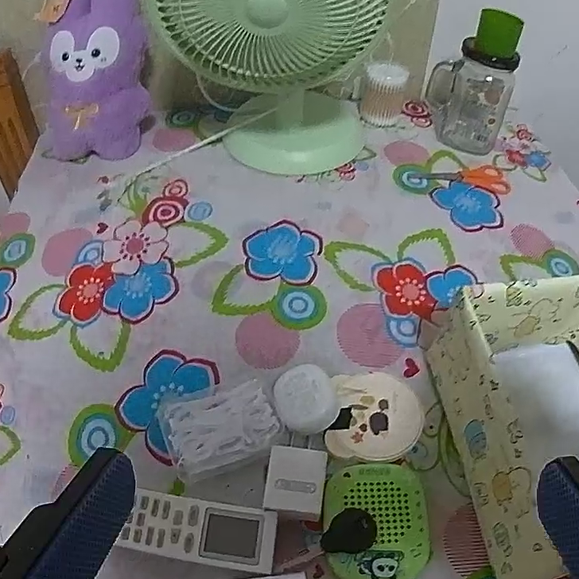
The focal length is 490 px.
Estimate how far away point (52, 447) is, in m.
0.328
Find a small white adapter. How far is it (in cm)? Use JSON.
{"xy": [295, 477], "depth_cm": 31.5}
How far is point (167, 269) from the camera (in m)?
0.443
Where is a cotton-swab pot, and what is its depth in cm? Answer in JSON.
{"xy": [385, 91], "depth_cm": 57.3}
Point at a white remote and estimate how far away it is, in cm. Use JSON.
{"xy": [200, 528], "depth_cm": 29.2}
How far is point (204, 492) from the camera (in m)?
0.325
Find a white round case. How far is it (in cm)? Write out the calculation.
Position in the image: (303, 398)
Edge pixels: (291, 367), (320, 433)
Size in the image = √((320 - 291)² + (433 - 367)²) = 72 px
Actual size ≈ 5.4 cm
Distance from the camera = focal length · actual size / size in the image = 490 · 5.4 / 72 = 36.8 cm
